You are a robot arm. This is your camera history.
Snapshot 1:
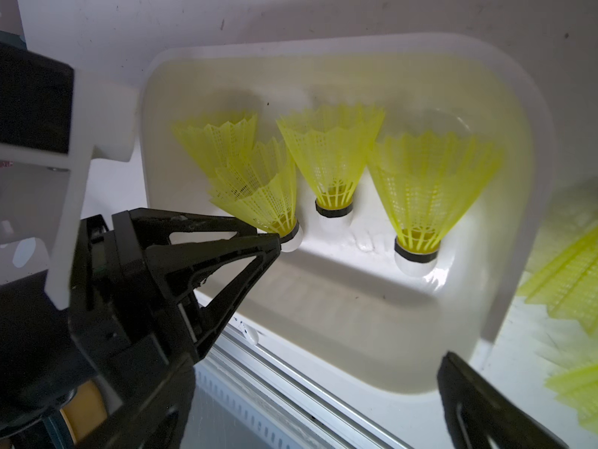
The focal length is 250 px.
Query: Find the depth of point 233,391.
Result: around 33.1cm
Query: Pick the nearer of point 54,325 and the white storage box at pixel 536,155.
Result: the white storage box at pixel 536,155
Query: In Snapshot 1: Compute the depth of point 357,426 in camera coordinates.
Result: around 23.6cm
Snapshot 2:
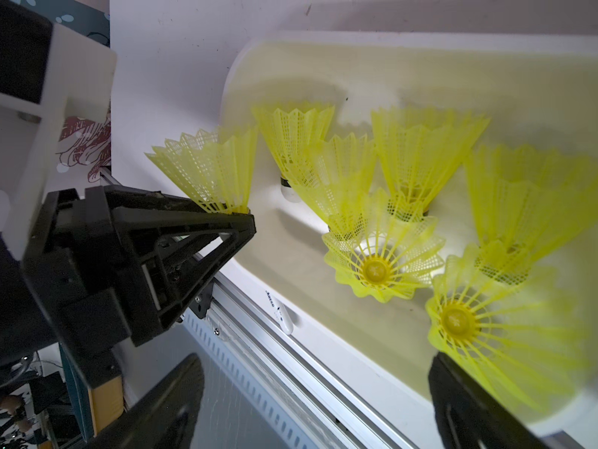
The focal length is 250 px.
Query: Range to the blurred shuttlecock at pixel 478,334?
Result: around 13.6cm
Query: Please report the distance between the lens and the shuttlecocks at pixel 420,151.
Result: around 14.5cm
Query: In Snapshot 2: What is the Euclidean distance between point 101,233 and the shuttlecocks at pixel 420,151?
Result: around 17.1cm
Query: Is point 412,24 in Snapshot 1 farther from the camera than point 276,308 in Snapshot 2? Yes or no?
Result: no
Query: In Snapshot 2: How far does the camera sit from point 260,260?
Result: around 22.0cm
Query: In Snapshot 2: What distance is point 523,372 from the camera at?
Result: around 11.2cm
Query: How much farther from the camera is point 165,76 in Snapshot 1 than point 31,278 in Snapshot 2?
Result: 7.0cm
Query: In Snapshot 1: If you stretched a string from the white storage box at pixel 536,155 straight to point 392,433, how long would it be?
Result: around 23.5cm
